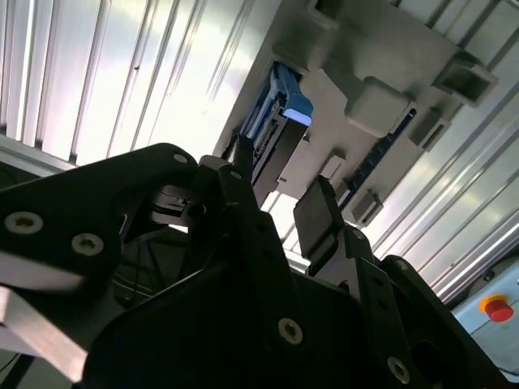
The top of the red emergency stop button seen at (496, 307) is 0.062 m above the table.
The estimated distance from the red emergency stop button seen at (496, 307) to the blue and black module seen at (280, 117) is 0.423 m.
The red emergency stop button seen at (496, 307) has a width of 0.030 m.
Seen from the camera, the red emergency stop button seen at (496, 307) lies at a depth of 0.416 m.
